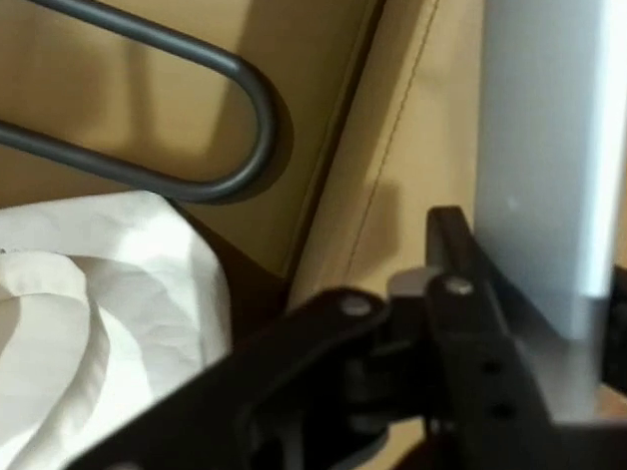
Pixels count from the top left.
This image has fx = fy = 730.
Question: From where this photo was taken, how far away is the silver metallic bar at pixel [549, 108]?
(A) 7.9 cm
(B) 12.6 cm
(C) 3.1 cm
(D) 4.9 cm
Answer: (B) 12.6 cm

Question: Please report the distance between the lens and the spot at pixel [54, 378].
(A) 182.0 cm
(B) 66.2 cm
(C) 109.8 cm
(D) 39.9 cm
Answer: (D) 39.9 cm

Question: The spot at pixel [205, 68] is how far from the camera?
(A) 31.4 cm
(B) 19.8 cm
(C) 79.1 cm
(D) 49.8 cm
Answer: (D) 49.8 cm

